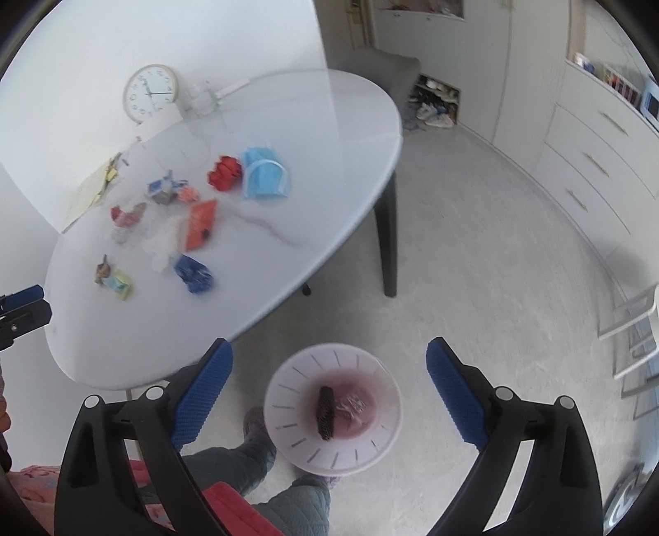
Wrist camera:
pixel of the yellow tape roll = No yellow tape roll visible
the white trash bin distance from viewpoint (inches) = 22
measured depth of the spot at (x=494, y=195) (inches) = 49
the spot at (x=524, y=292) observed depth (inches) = 37
